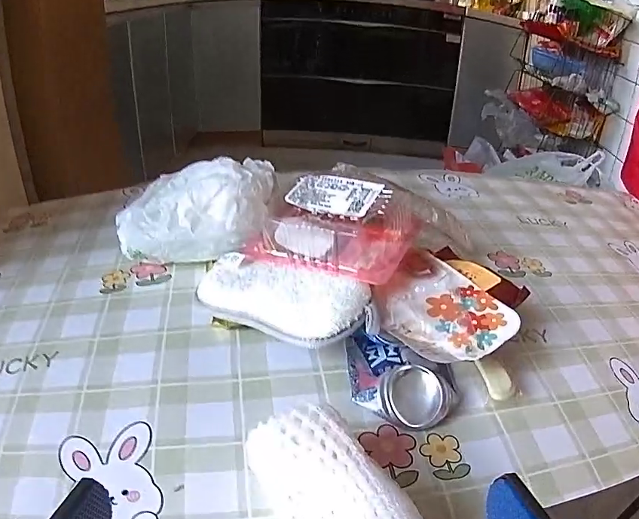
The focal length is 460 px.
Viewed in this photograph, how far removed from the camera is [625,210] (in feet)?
2.458

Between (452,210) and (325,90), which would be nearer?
(452,210)

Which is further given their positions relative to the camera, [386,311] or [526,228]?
[526,228]

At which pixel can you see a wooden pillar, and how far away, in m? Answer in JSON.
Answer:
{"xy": [48, 10], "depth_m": 0.666}

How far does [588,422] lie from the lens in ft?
1.078

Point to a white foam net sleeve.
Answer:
(336, 508)

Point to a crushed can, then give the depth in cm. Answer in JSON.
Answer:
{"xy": [414, 394], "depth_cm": 32.5}

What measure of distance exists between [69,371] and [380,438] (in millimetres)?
264

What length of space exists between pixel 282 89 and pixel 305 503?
210.2 cm

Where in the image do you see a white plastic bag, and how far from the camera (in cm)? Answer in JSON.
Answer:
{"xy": [191, 211], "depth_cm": 43.6}

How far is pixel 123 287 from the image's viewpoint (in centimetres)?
45.2

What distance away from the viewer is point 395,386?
0.328m

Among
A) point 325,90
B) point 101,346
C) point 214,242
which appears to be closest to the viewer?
point 101,346

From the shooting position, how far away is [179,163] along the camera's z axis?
192.5 centimetres

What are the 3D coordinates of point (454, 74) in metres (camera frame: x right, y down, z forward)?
(0.632, -0.894, 2.020)

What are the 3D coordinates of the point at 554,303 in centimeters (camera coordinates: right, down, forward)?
(26.0, 4.0, 46.6)

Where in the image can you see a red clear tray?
[336,237]

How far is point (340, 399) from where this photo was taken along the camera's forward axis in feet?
1.121

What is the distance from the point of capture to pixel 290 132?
2.213 meters

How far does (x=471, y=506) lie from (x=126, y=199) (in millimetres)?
587

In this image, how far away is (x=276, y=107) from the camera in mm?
2148

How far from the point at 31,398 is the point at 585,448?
45.8 cm

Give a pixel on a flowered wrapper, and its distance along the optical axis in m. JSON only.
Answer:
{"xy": [457, 312], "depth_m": 0.370}
